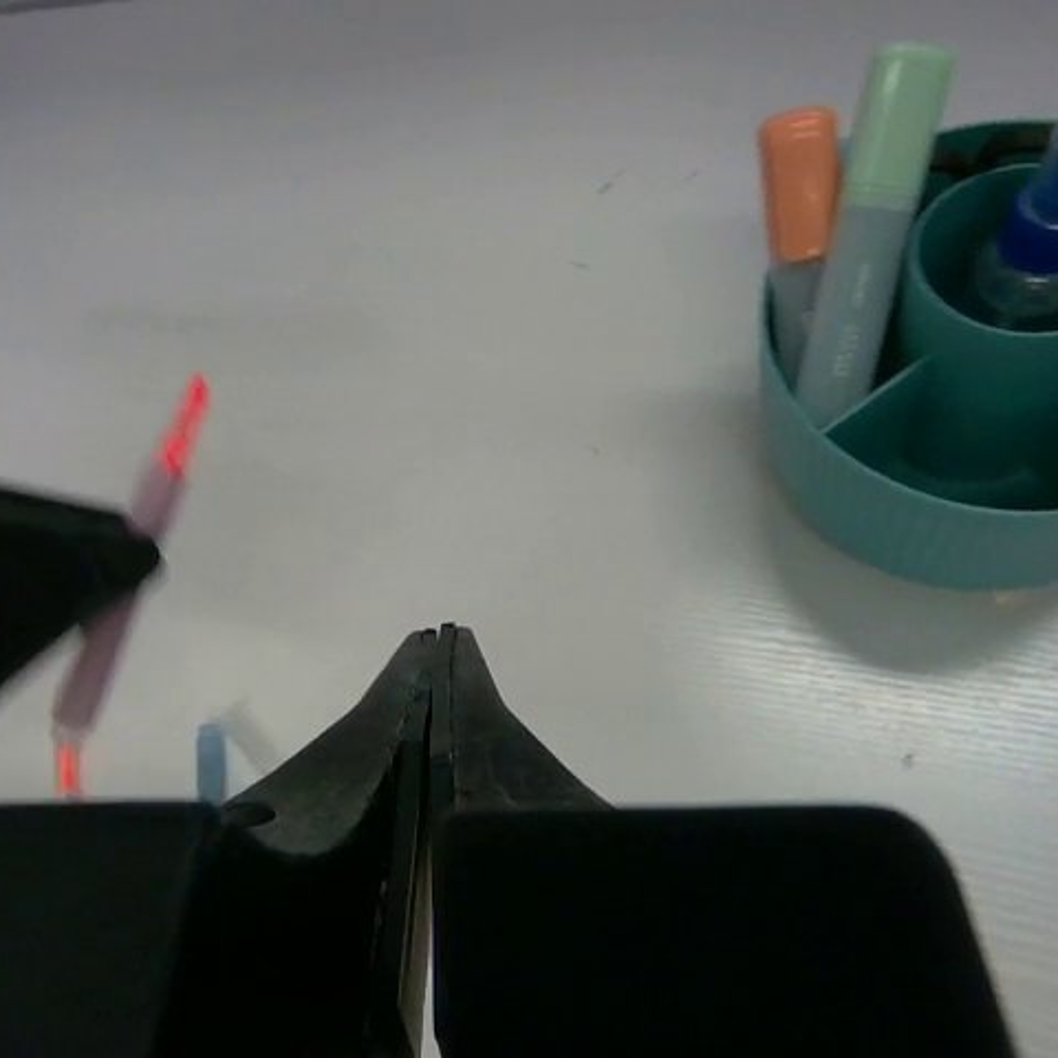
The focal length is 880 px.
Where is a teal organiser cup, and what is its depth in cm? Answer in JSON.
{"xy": [999, 463], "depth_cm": 29.5}
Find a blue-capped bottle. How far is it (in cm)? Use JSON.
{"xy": [1028, 274], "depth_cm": 24.4}
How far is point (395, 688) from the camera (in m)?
0.114
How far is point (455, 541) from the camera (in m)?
0.394
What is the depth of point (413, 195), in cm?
48.8
